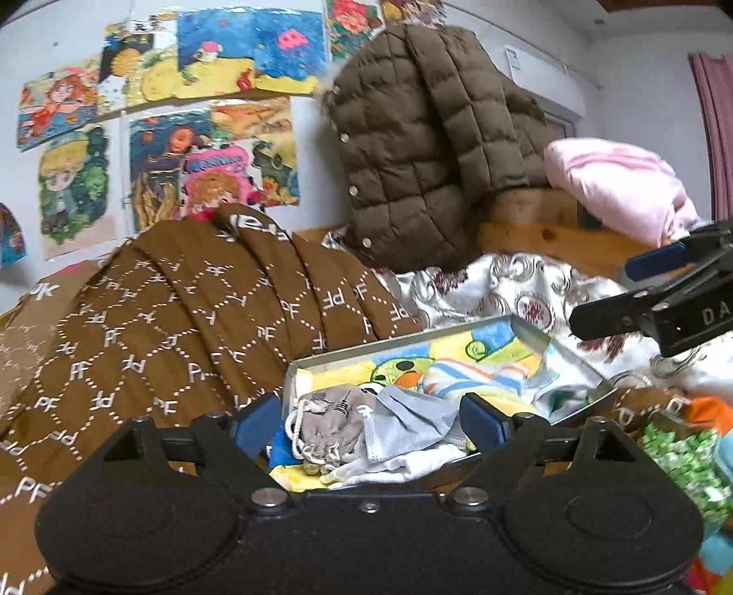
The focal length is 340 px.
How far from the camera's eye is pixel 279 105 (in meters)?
0.914

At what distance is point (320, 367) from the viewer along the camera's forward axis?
503 mm

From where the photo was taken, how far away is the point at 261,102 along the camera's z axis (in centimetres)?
88.4

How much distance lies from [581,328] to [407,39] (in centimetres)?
77.6

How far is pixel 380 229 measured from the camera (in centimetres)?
78.0

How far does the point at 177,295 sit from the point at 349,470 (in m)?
0.389

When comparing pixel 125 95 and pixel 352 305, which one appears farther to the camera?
pixel 125 95

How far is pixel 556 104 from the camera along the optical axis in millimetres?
1401

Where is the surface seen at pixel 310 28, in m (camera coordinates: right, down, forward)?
(-0.216, -1.013, 0.870)

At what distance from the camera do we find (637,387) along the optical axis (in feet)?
0.949

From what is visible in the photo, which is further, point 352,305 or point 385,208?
point 385,208

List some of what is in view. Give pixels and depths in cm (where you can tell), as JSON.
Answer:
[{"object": "green patterned bag", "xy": [678, 462]}, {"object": "grey face mask", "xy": [408, 421], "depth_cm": 27.8}, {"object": "brown patterned blanket", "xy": [183, 320], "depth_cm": 44.2}, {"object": "brown quilted jacket", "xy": [426, 151], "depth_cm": 70.7}, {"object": "shallow metal box", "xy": [403, 341], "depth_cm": 51.7}, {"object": "grey drawstring pouch", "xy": [330, 412], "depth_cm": 34.4}]

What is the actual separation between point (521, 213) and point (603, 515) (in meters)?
0.697

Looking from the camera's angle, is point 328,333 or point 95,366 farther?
point 328,333

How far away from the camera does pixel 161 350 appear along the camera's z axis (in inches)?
15.20

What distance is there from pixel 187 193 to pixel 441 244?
28.53 inches

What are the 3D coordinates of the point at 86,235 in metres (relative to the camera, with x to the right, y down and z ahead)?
(-0.820, -0.237, 0.714)

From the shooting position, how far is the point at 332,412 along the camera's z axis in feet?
1.129
